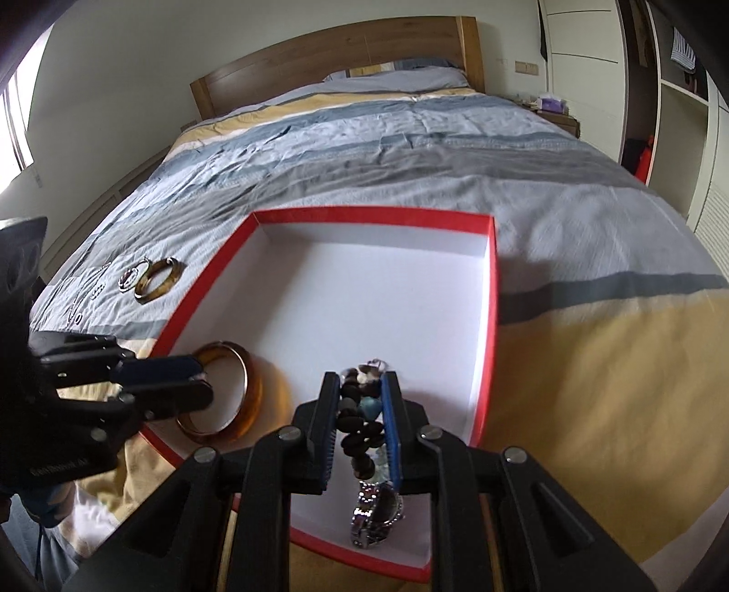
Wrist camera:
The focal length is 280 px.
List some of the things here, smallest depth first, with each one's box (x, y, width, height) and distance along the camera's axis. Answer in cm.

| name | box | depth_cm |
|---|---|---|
| silver wristwatch | [350, 481, 53, 68] | 10.4 |
| brown bangle bracelet | [177, 342, 85, 103] | 15.2 |
| white red-rimmed box | [143, 206, 354, 376] | 21.0 |
| brown bangle bracelet | [134, 257, 49, 47] | 28.6 |
| purple tissue box | [539, 98, 26, 16] | 99.3 |

